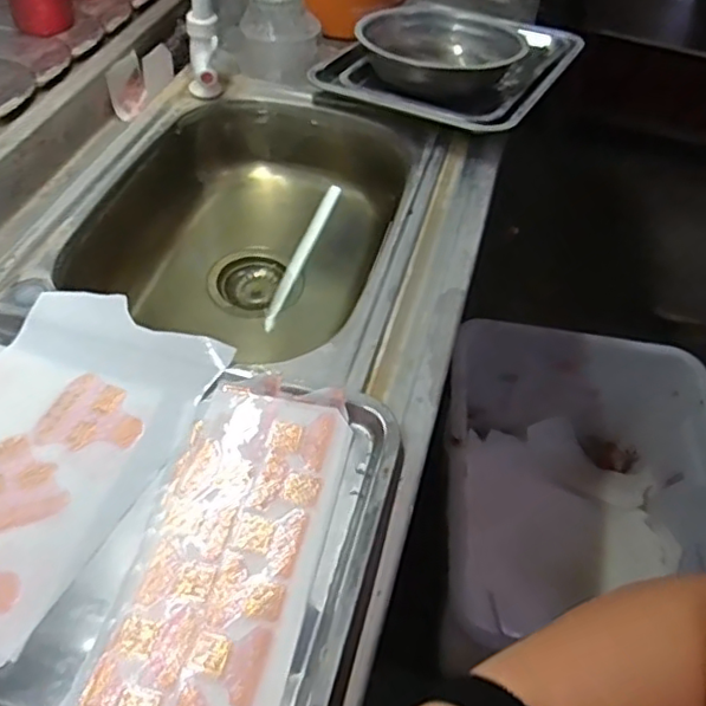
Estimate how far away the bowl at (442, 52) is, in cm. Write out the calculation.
Edge pixels: (357, 24), (521, 60)
Actual span ~ 20.4 cm
Apparent span = sqrt((521 - 357)**2 + (60 - 24)**2) = 168 px
Focal length ~ 680 px
Distance from the camera = focal length * actual span / apparent span = 680 * 20.4 / 168 = 82.6 cm
